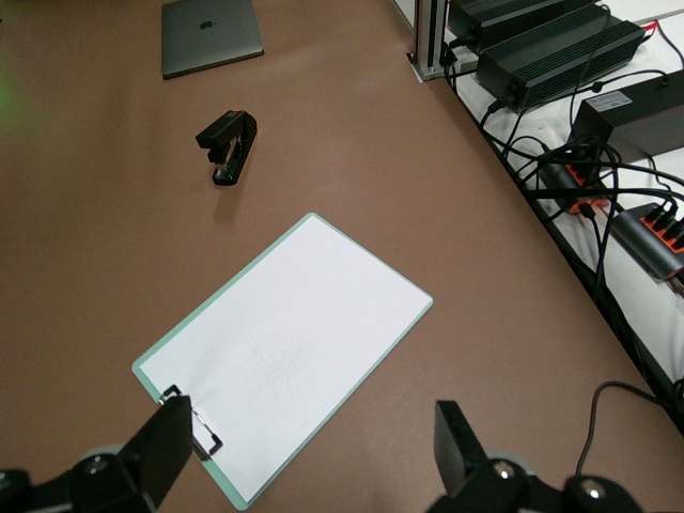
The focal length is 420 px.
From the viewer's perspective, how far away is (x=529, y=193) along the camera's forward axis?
0.576 metres

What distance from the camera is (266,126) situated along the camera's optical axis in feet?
2.352

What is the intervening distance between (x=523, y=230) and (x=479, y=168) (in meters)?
0.124

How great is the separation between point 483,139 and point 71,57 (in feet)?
3.006

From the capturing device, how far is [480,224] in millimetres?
558

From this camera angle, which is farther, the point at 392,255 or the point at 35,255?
the point at 35,255

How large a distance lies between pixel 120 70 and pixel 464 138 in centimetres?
73.2

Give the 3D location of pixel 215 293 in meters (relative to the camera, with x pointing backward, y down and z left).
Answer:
(-0.541, 0.046, 0.169)

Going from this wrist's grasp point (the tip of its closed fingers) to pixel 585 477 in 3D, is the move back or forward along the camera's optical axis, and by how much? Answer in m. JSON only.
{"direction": "back", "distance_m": 0.063}

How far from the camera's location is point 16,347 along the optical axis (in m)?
0.529

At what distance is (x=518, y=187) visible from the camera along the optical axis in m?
0.593

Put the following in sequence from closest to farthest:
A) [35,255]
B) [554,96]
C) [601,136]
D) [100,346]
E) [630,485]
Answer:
[630,485]
[100,346]
[601,136]
[35,255]
[554,96]

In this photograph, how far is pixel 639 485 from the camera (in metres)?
0.381

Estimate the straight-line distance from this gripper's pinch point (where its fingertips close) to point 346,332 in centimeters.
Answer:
32.9

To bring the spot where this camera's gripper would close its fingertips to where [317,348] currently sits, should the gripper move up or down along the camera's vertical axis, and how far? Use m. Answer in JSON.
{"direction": "down", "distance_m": 0.046}

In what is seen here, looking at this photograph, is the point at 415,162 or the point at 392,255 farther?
the point at 415,162

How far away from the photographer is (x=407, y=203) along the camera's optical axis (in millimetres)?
592

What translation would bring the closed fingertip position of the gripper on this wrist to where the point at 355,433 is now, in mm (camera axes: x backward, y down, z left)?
(-267, 123, -22)

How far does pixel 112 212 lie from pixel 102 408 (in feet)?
1.019

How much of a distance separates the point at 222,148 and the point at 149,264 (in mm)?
200

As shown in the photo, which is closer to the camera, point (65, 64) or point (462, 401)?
point (462, 401)

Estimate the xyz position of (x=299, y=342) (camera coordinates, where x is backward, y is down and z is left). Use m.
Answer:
(-0.490, 0.100, 0.053)

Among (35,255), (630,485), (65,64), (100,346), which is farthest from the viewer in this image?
(65,64)

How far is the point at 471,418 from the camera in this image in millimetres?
427

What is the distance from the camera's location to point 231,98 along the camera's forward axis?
0.772 metres

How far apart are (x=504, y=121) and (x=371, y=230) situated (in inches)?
12.06

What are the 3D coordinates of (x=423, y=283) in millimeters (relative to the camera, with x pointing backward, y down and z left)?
(-519, 32, -99)
